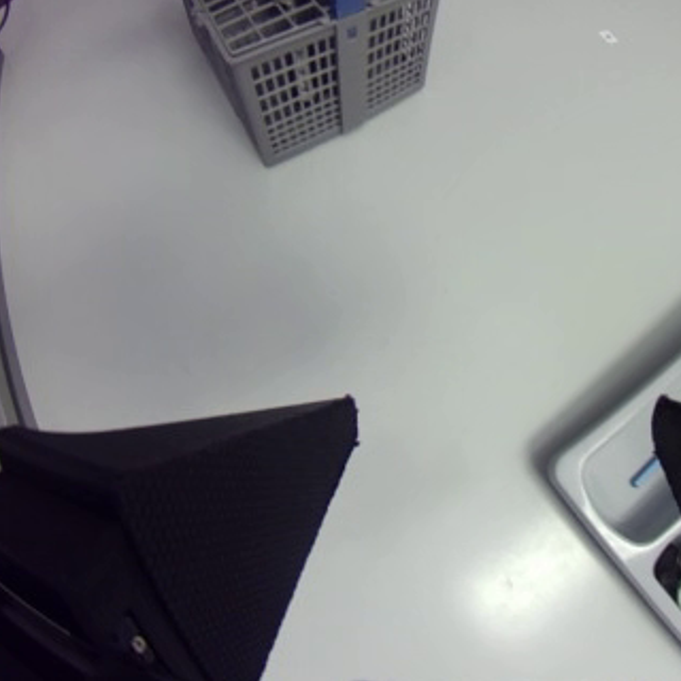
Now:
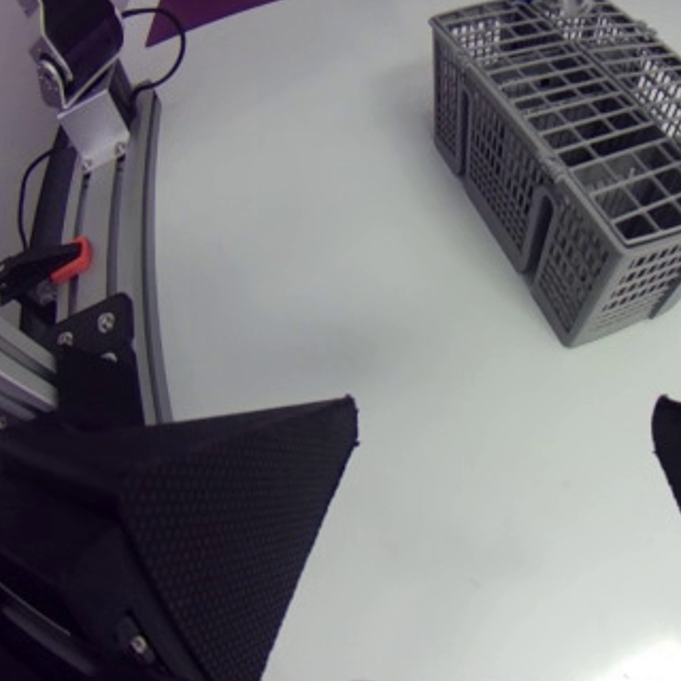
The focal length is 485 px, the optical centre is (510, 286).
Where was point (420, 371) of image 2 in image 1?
[156, 206]
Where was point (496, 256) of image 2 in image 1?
[223, 107]
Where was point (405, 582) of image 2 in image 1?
[142, 378]
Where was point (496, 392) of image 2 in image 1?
[209, 212]
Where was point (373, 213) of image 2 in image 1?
[138, 96]
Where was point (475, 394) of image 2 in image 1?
[193, 216]
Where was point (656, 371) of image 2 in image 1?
[347, 178]
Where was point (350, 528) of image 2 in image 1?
[106, 340]
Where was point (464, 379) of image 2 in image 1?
[186, 206]
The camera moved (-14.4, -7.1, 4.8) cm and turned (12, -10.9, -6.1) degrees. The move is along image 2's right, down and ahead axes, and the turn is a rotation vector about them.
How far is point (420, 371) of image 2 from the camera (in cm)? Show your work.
In image 1: (156, 206)
Lens distortion: too large to triangulate
Estimated depth ≈ 29.2 cm
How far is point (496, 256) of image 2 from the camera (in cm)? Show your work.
In image 1: (223, 107)
Lens distortion: too large to triangulate
Estimated depth ≈ 34.1 cm
